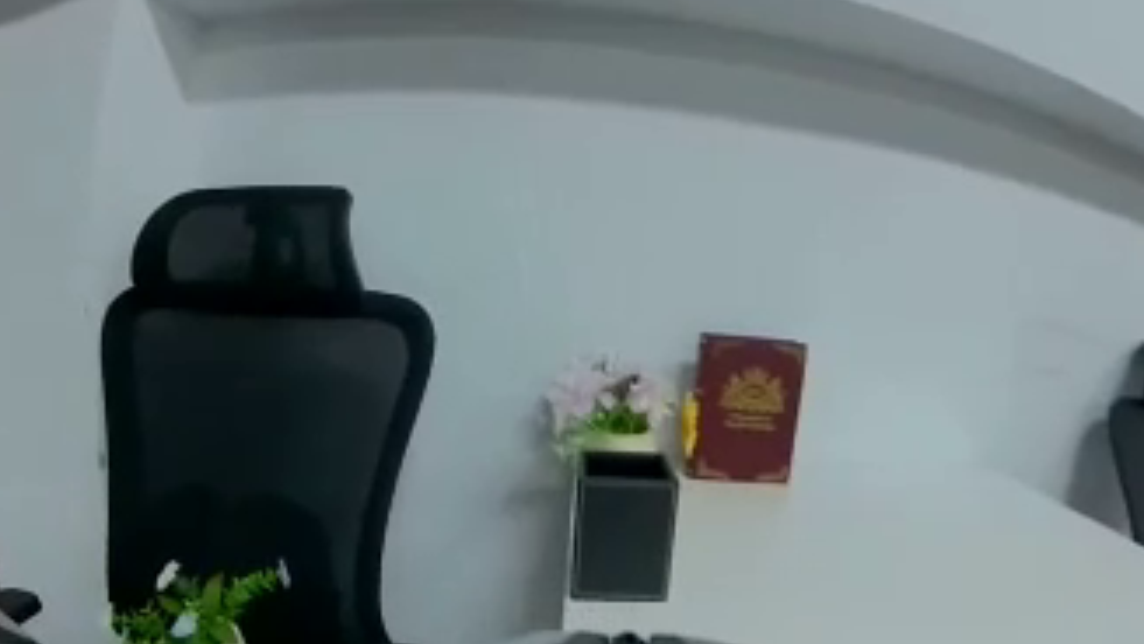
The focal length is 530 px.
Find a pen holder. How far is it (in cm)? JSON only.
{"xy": [624, 523], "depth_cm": 43.7}
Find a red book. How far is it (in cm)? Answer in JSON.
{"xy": [743, 411], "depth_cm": 78.0}
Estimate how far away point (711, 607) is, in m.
0.451
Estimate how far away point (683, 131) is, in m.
0.793
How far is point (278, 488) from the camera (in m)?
0.618
